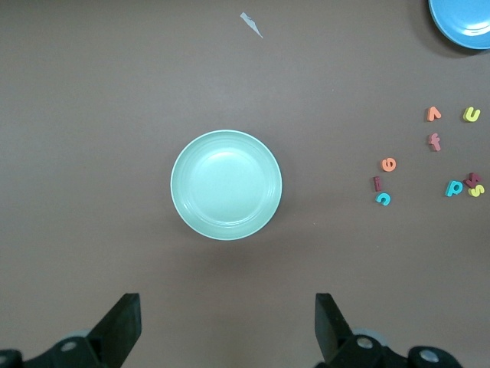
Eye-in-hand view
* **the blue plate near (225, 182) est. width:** 19.7 centimetres
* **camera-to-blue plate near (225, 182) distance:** 54.8 centimetres
